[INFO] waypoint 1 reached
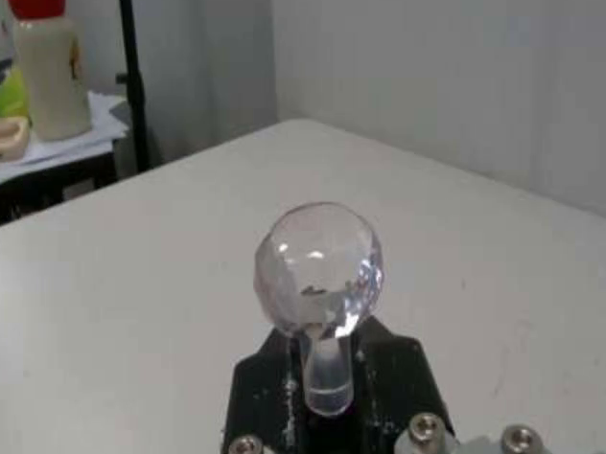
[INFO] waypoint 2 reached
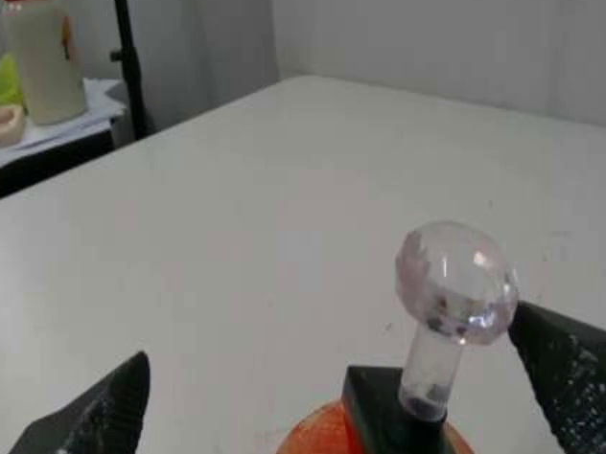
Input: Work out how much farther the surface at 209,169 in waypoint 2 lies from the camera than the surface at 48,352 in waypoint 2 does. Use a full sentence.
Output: The surface at 209,169 in waypoint 2 is farther from the camera than the surface at 48,352 in waypoint 2 by 17cm.
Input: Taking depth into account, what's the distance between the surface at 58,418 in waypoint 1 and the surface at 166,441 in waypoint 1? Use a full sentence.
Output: Between the surface at 58,418 in waypoint 1 and the surface at 166,441 in waypoint 1, the distance is 6cm.
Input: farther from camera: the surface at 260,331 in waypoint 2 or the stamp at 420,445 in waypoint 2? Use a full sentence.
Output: Depth comparison of the surface at 260,331 in waypoint 2 and the stamp at 420,445 in waypoint 2: the farther is the surface at 260,331 in waypoint 2.
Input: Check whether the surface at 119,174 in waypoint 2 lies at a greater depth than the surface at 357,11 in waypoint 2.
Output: no
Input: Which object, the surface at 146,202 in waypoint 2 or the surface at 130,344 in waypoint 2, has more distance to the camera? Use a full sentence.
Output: Seen from the camera, of the surface at 146,202 in waypoint 2 and the surface at 130,344 in waypoint 2 the further one is the surface at 146,202 in waypoint 2.
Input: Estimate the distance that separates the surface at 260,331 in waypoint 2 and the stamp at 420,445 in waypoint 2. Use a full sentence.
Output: The surface at 260,331 in waypoint 2 and the stamp at 420,445 in waypoint 2 are 12cm apart.
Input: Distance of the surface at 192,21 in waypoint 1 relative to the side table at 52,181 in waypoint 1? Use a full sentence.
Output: Measured point to point, the side table at 52,181 in waypoint 1 and the surface at 192,21 in waypoint 1 are 32cm apart.
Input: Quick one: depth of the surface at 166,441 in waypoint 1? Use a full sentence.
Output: Looking through the camera, the surface at 166,441 in waypoint 1 is about 22cm away.
